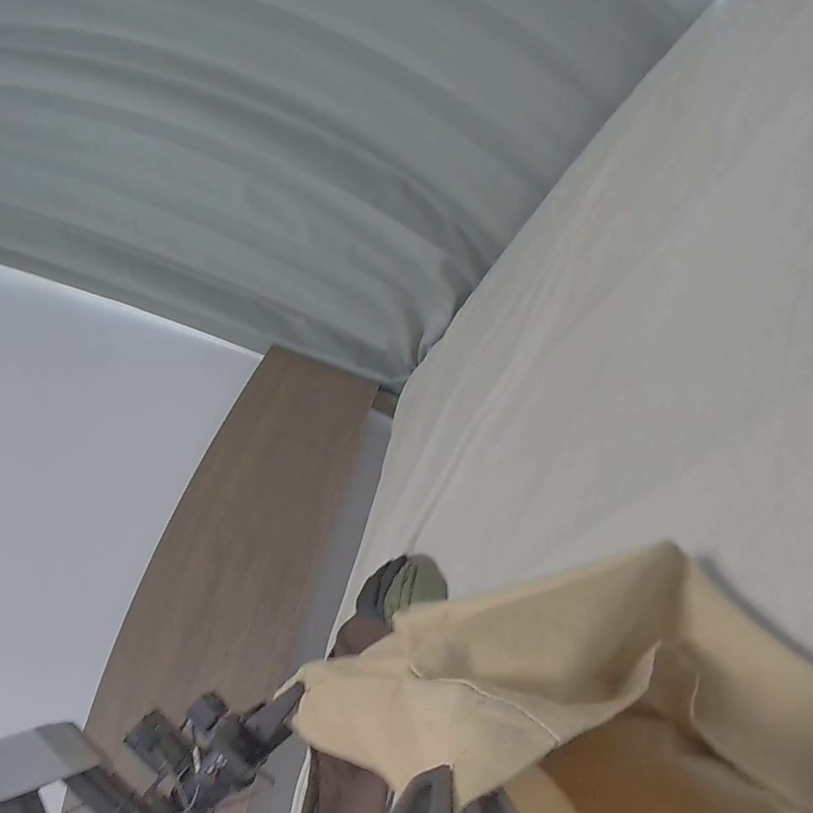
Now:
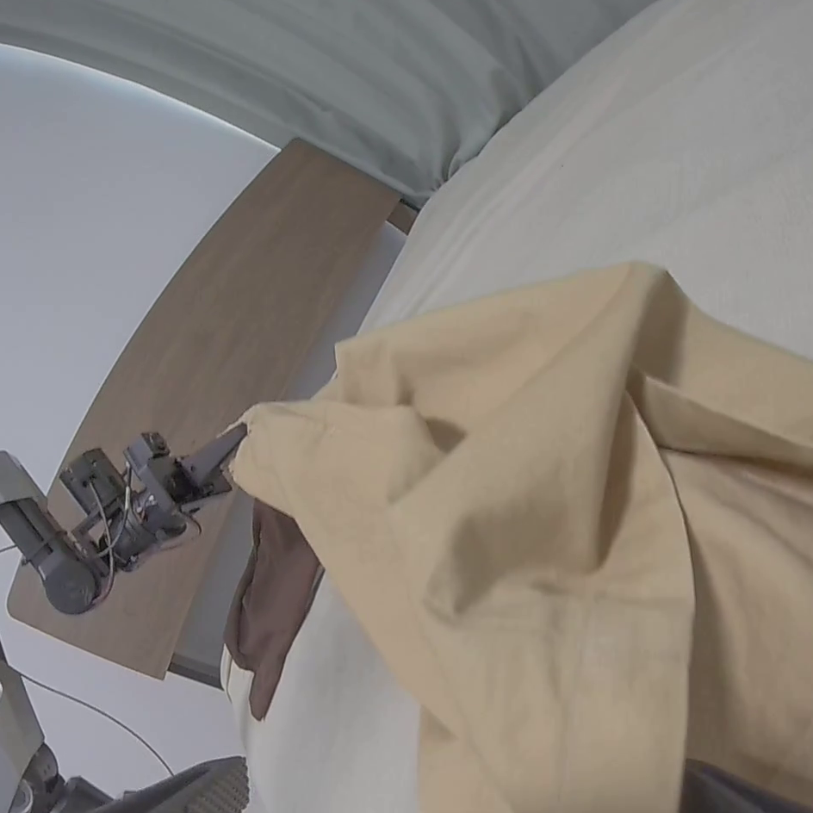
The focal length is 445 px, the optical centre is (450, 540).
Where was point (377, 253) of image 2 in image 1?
[367, 442]
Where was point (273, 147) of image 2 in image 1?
[256, 355]
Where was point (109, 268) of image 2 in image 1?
[121, 488]
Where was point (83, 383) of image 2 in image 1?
[111, 604]
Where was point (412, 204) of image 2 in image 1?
[391, 390]
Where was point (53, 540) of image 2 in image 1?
[128, 803]
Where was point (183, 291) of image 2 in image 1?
[195, 507]
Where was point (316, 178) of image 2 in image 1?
[300, 380]
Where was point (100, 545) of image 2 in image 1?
[174, 801]
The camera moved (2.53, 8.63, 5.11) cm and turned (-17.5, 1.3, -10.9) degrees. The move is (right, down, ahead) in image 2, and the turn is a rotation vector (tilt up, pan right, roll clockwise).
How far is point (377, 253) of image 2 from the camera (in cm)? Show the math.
Same point in image 1: (367, 442)
Lens distortion: too large to triangulate
Depth by eye ≈ 117.5 cm
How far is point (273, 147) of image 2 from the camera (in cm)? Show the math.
Same point in image 1: (256, 355)
Lens distortion: too large to triangulate
Depth by eye ≈ 104.9 cm
